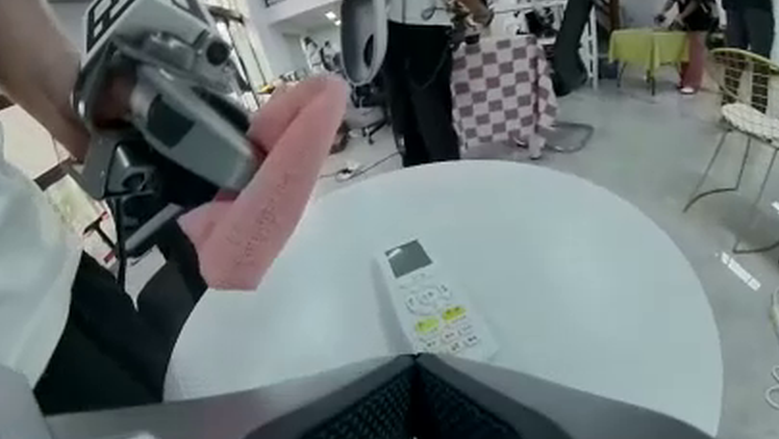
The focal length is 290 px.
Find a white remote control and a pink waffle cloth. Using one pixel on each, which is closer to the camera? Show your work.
White remote control: at (437, 320), depth ≈ 19.2 cm
Pink waffle cloth: at (237, 235), depth ≈ 12.6 cm
Comparison: 12.6 < 19.2
Closer: pink waffle cloth
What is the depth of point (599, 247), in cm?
23.9
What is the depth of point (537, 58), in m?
1.498
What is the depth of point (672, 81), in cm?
269.5
